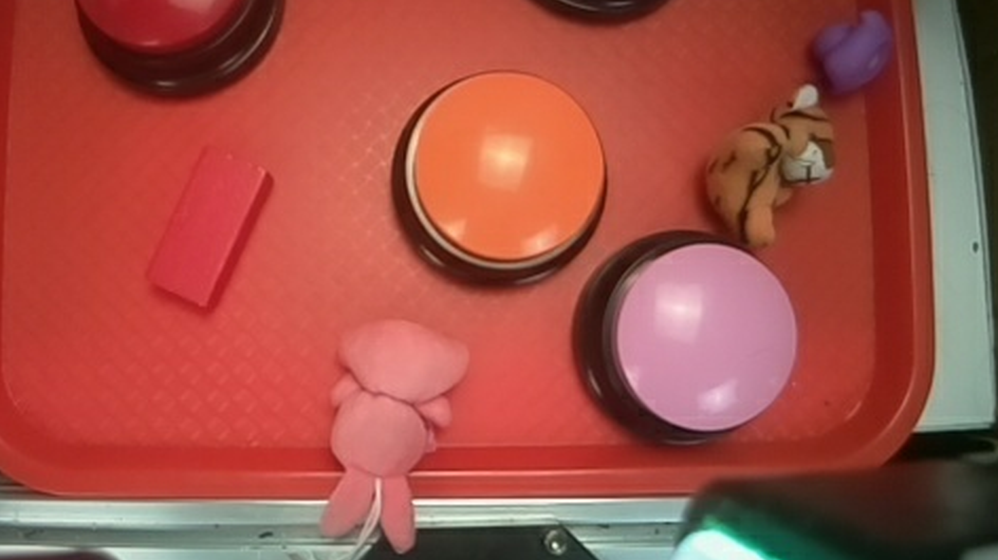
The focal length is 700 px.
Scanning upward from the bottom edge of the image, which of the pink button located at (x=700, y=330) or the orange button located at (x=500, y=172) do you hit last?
the orange button
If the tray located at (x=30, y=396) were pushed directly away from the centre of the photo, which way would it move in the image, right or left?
left
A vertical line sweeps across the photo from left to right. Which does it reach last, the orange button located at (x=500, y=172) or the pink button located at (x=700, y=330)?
the pink button
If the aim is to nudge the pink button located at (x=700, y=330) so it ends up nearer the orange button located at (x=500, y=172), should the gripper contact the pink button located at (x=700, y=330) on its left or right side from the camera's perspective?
right
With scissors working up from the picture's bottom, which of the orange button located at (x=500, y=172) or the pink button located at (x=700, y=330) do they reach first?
the pink button
